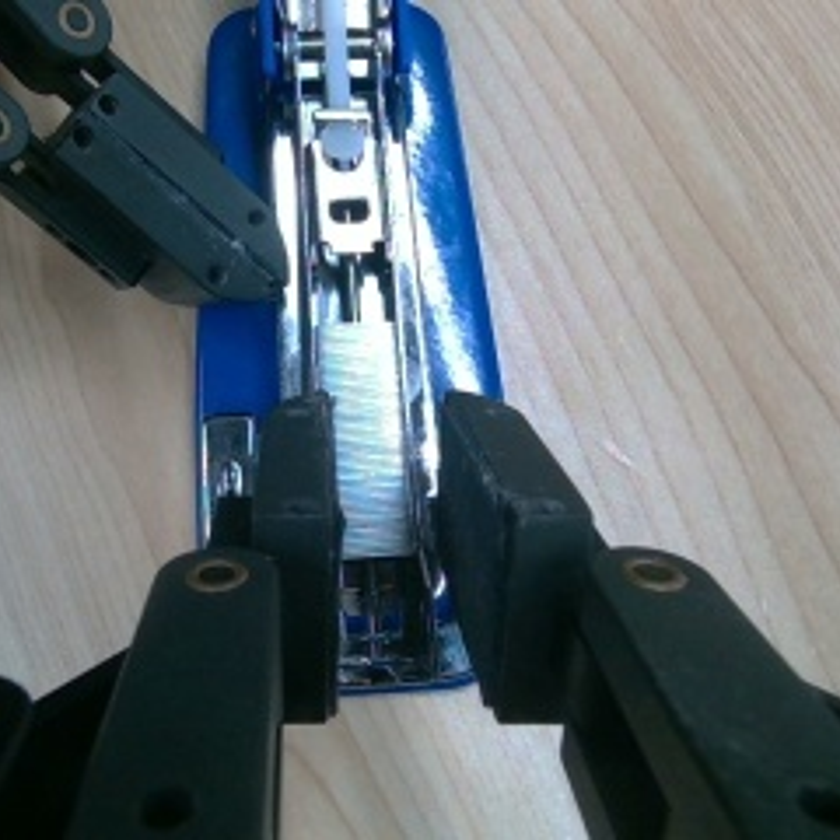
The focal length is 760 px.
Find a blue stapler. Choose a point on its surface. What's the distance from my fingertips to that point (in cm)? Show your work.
Where the fingertips would meet: pixel (387, 463), depth ≈ 11.2 cm
Blue stapler: pixel (330, 110), depth ≈ 12.7 cm
Forward = object depth - fingertip depth = 12.7 - 11.2 = 1.5 cm
Right of the fingertips ≈ -0.8 cm
Down from the fingertips ≈ -5.8 cm
Distance = sqrt(forward^2 + right^2 + down^2) = sqrt(1.5^2 + (-0.8)^2 + (-5.8)^2) = 6.0 cm
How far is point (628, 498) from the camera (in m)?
0.149
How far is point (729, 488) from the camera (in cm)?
15.0
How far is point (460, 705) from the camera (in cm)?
14.1
